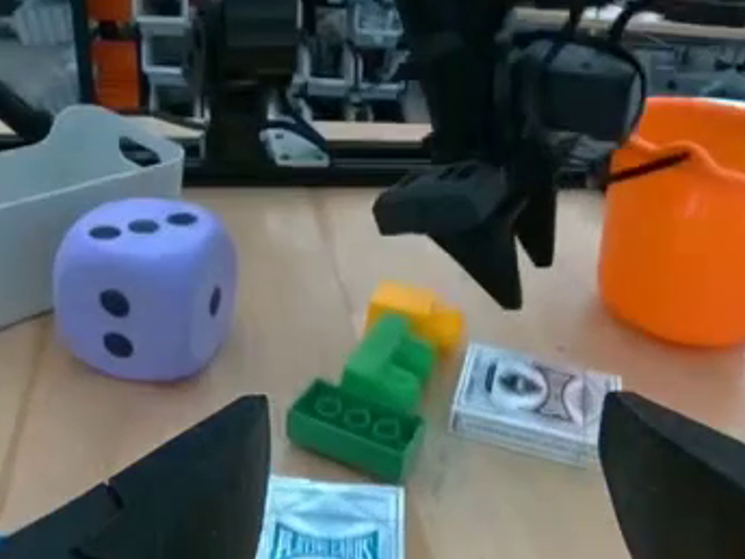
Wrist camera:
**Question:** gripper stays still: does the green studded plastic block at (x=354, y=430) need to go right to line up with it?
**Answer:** yes

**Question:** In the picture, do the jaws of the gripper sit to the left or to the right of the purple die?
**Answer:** right

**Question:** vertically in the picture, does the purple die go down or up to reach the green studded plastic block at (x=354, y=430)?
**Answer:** down

